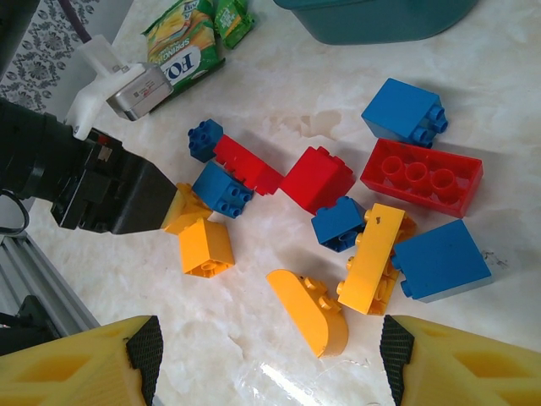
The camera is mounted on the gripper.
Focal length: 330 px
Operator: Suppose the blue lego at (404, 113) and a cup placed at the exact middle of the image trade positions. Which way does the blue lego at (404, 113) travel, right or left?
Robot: left
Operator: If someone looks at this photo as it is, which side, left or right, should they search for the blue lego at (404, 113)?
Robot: right
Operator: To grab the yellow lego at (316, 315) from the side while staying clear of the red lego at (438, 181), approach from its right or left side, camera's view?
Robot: left
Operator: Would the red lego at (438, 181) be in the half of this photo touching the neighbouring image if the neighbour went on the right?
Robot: yes
